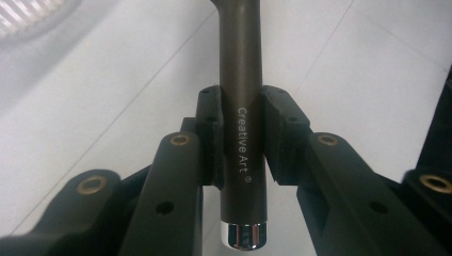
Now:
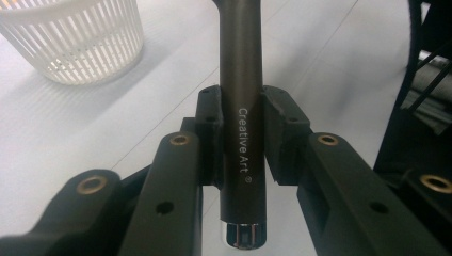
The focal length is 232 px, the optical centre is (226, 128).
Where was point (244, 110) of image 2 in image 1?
moved
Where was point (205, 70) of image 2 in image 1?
[189, 21]
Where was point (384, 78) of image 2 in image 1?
[436, 41]
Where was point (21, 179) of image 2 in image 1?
out of view
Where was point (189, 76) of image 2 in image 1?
[164, 30]
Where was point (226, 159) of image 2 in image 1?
on the gripper
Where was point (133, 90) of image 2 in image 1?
[75, 53]
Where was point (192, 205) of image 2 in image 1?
on the gripper
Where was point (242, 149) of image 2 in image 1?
moved
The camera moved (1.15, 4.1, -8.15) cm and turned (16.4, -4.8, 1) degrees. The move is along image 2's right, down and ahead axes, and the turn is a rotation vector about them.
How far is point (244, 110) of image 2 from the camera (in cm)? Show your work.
Same point in image 1: it moved, so can't triangulate
Depth by eye ≈ 9.4 cm
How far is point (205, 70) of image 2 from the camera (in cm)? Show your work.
Same point in image 1: (189, 21)
Lens distortion: small
Without the rotation = (189, 21) rotated by (-16.4, 4.8, -1) degrees = (210, 95)
Shift in y = 95 - 70 = 25 px
Pixels from centre = 95 - 128 = -33 px
Depth = (focal length * move down - pixels from centre * move ahead) / shift = (232 * 4.1 - (-33) * (-8.15)) / 25 = (951.2 - 268.95) / 25 = 682.25 / 25 = 27.3 cm
